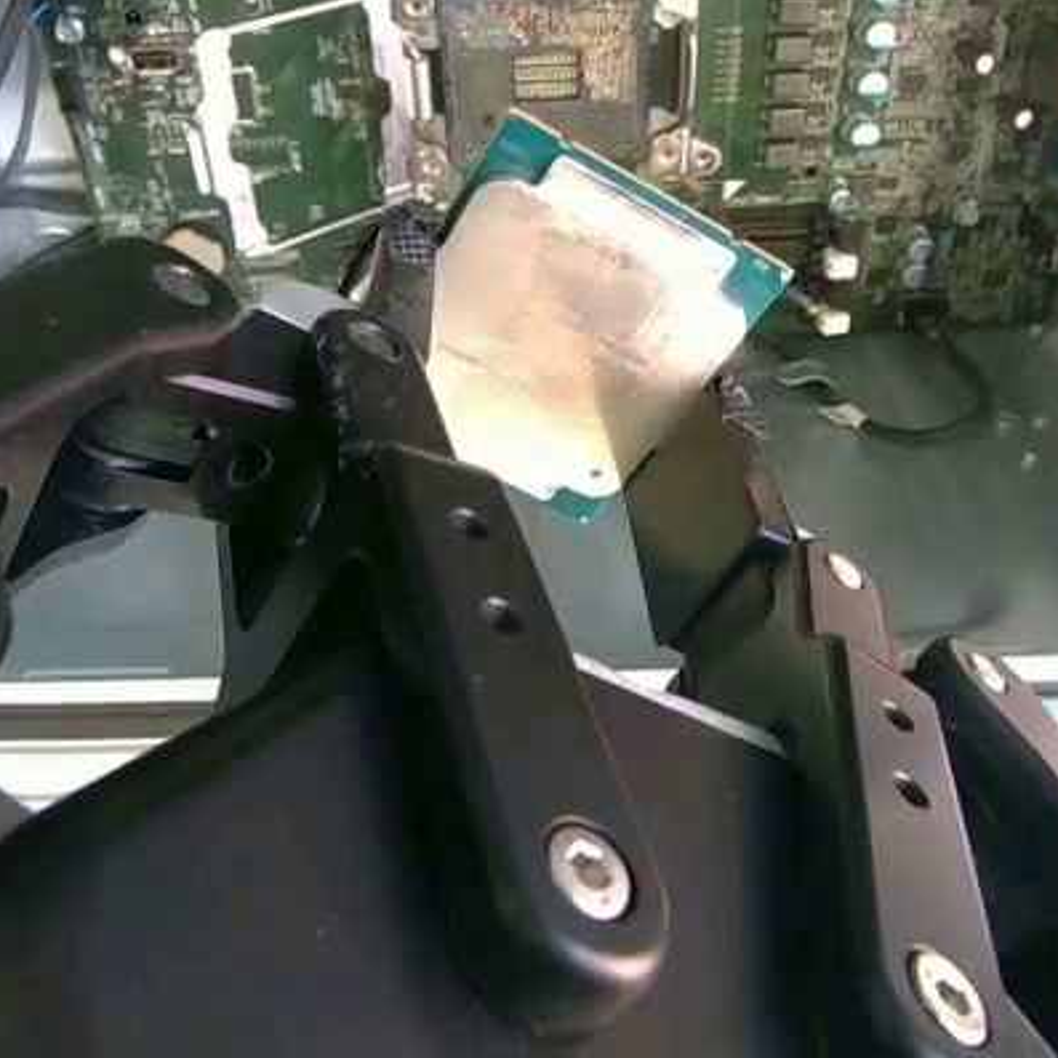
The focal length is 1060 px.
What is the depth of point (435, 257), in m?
0.138
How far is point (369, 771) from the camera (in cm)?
6.9
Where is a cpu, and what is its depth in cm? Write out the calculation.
Location: (592, 326)
Edge pixels: (435, 250), (690, 400)
Size in the image = √((690 − 435)² + (400 − 250)²) = 296 px
Physical size ≈ 4.2 cm
Depth = focal length × physical size ÷ size in the image = 1060 × 4.2 ÷ 296 = 15.0 cm
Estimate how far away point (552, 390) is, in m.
0.148
